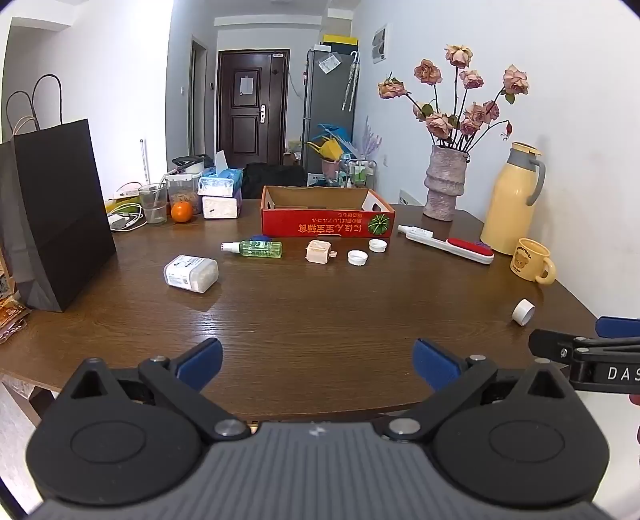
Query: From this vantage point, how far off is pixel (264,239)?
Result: Around 66.1cm.
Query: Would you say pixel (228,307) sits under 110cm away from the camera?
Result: Yes.
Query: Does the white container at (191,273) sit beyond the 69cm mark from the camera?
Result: No.
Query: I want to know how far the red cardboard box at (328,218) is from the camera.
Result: Around 70.7cm.
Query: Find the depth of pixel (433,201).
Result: Around 91.7cm.
